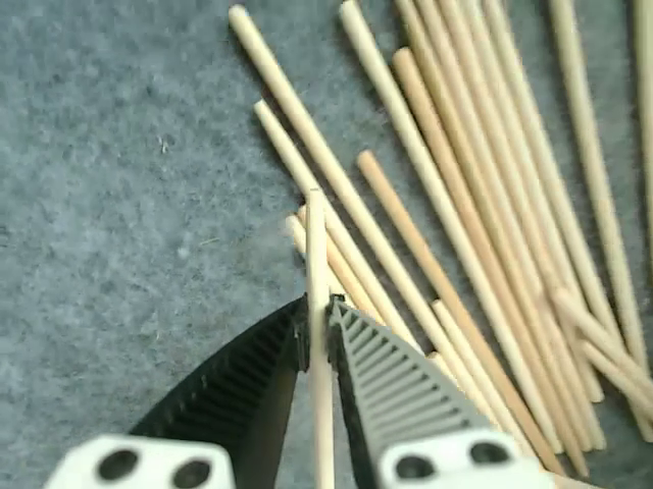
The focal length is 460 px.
Looking at this photo, what's the depth of the surface at (34, 338) in cm?

16.3 cm

Which is nearest the camera out of the grey desk at pixel (113, 204) and the surface at (571, 359)?

the grey desk at pixel (113, 204)

whats closer to the camera the surface at (110, 385) or the surface at (154, 453)

the surface at (154, 453)

How much distance separates the camera from the surface at (71, 290) in cm?

16.0 cm

Please determine how far apart the surface at (154, 453) and the grey desk at pixel (113, 204) are. Report lengths in cm.

10.1 cm

I want to know how far the surface at (614, 146) is from the camera. Report lengths in cm.

16.3 cm

How far away from the viewer does the surface at (112, 113) sit in cm?

14.6 cm

